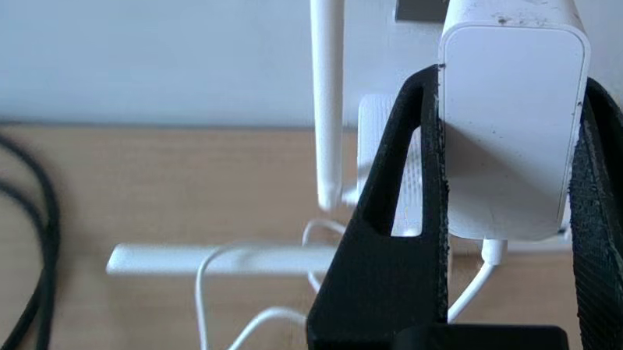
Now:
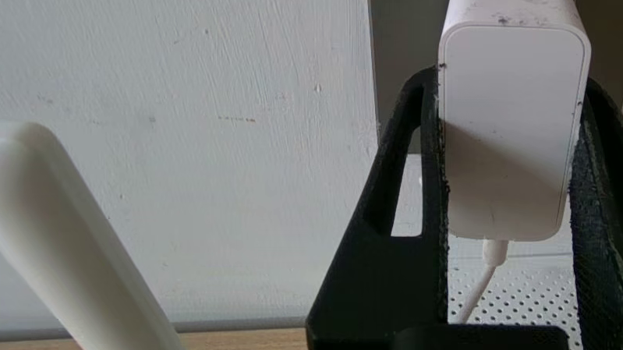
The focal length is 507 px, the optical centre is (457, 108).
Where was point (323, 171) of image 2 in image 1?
[361, 29]
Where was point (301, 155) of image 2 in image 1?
[350, 18]
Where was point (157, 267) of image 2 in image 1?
[249, 83]
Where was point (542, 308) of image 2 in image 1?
hidden
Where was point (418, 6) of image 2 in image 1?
out of view
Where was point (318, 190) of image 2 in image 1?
[356, 40]
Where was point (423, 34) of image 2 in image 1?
out of view
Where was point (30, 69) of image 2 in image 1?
out of view
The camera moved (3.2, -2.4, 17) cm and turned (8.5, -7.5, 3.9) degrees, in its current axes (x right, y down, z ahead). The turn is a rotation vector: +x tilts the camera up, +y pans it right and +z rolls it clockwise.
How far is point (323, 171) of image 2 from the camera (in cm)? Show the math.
Same point in image 1: (361, 29)
Lens distortion: small
Without the rotation = (361, 29) rotated by (-8.5, 7.5, -3.9) degrees = (427, 110)
Shift in x = 427 - 323 = 104 px
Pixels from centre = 427 - 457 = -30 px
Depth = (focal length × move right - pixels from centre × move ahead) / shift = (507 × 3.2 - (-30) × 17) / 104 = (1622.4 - (-510)) / 104 = 2132.4 / 104 = 20.5 cm
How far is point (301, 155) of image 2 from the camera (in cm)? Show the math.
Same point in image 1: (350, 18)
Lens distortion: small
Without the rotation = (350, 18) rotated by (-8.5, 7.5, -3.9) degrees = (416, 100)
Shift in x = 416 - 301 = 115 px
Pixels from centre = 416 - 457 = -41 px
Depth = (focal length × move right - pixels from centre × move ahead) / shift = (507 × 3.2 - (-41) × 17) / 115 = (1622.4 - (-697)) / 115 = 2319.4 / 115 = 20.2 cm
